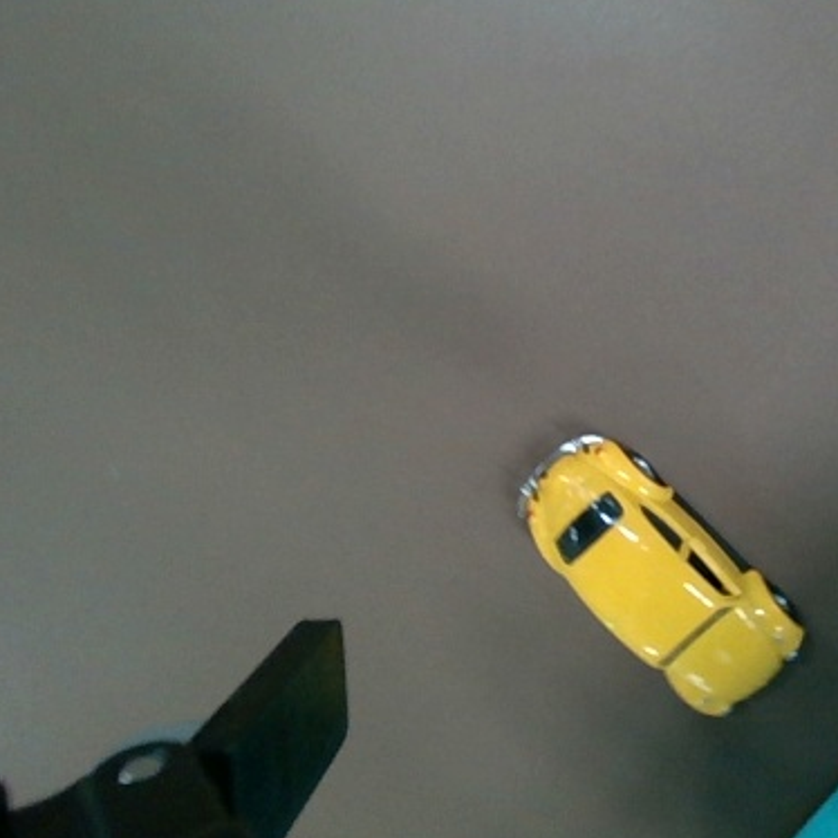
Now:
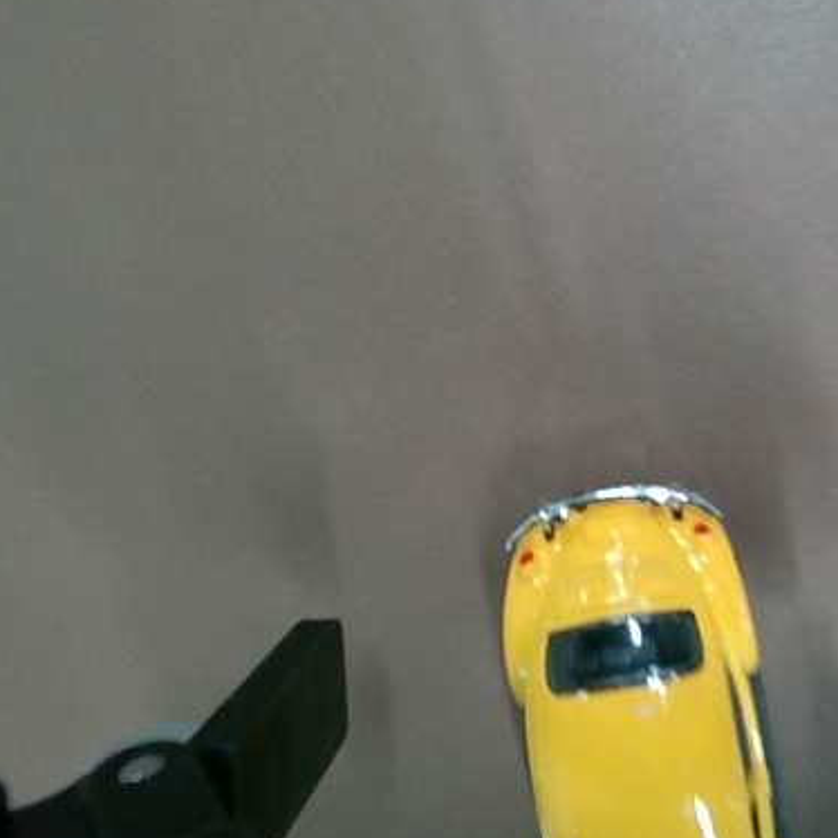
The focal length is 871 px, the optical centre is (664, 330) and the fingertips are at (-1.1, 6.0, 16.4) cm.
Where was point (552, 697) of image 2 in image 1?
[569, 566]
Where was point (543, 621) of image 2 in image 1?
[549, 536]
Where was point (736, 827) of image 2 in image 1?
[690, 575]
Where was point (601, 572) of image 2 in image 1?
[564, 499]
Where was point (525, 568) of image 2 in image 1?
[531, 518]
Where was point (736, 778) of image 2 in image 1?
[671, 554]
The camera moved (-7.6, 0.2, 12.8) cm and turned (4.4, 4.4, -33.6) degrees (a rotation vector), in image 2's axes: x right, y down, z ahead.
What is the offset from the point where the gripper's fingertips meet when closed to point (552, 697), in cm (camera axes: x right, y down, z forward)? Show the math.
Same point in image 1: (569, 566)
Lens distortion: small
Without the rotation = (569, 566) rotated by (-4.4, -4.4, 33.6) degrees = (362, 524)
Disparity in x = 362 - 552 = -190 px
Pixels from centre = 362 - 664 = -302 px
Depth = (focal length · move right - pixels from centre · move ahead) / disparity = (871 · (-7.6) - (-302) · 12.8) / (-190) = (-6619.6 - (-3865.6)) / (-190) = -2754 / (-190) = 14.5 cm
Right of the camera = (x - centre x) · depth / focal length = (552 - 664) · 14.5 / 871 = -1.9 cm
Down from the camera = (y - centre y) · depth / focal length = (697 - 330) · 14.5 / 871 = 6.1 cm
Offset = (right, down, depth) - fingertips = (-1.9, 6.1, 14.5) - (-1.1, 6.0, 16.4) = (-0.8, 0.1, -1.9) cm
Between the fingers? yes
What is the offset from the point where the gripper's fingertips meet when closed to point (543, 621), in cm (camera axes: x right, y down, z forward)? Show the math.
Same point in image 1: (549, 536)
Lens distortion: small
Without the rotation = (549, 536) rotated by (-4.4, -4.4, 33.6) degrees = (363, 487)
Disparity in x = 363 - 543 = -180 px
Pixels from centre = 363 - 664 = -301 px
Depth = (focal length · move right - pixels from centre · move ahead) / disparity = (871 · (-7.6) - (-301) · 12.8) / (-180) = (-6619.6 - (-3852.8)) / (-180) = -2766.8 / (-180) = 15.4 cm
Right of the camera = (x - centre x) · depth / focal length = (543 - 664) · 15.4 / 871 = -2.1 cm
Down from the camera = (y - centre y) · depth / focal length = (621 - 330) · 15.4 / 871 = 5.1 cm
Offset = (right, down, depth) - fingertips = (-2.1, 5.1, 15.4) - (-1.1, 6.0, 16.4) = (-1.0, -0.9, -1.0) cm
Between the fingers? yes
